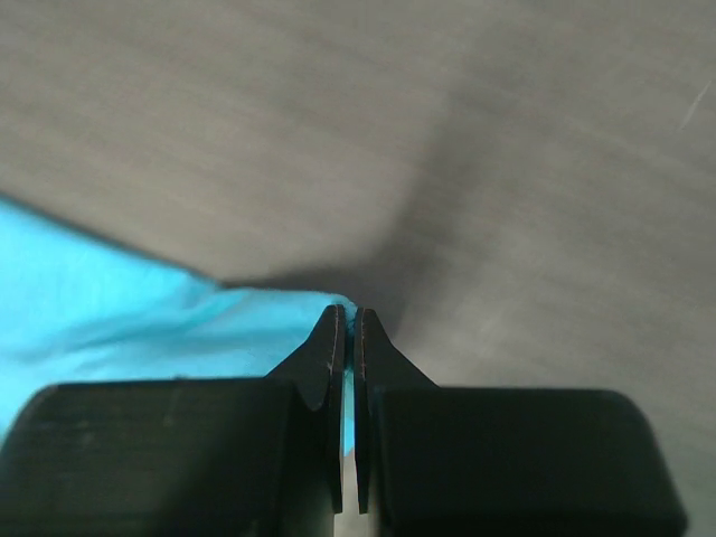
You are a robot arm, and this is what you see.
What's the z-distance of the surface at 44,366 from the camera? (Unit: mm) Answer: Estimated at 169 millimeters.
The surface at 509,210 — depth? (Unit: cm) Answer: About 17.9 centimeters.
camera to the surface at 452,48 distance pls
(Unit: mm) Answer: Maybe 169 millimeters.
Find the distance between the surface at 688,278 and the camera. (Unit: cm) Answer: Close to 17.7 centimeters.
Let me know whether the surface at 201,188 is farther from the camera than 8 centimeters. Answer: yep
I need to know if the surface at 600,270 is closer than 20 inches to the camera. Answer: yep
